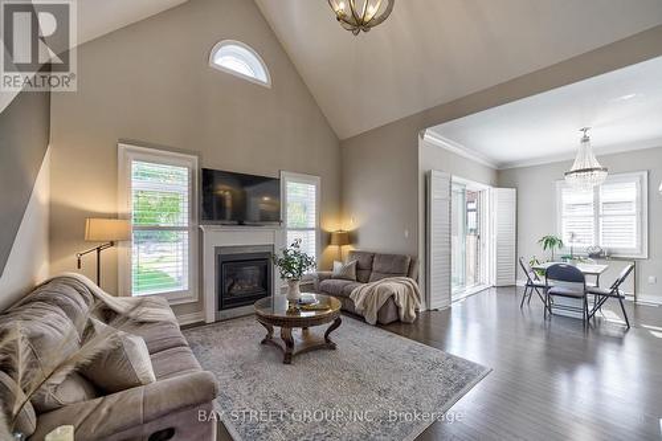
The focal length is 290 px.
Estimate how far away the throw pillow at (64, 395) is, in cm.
128.9
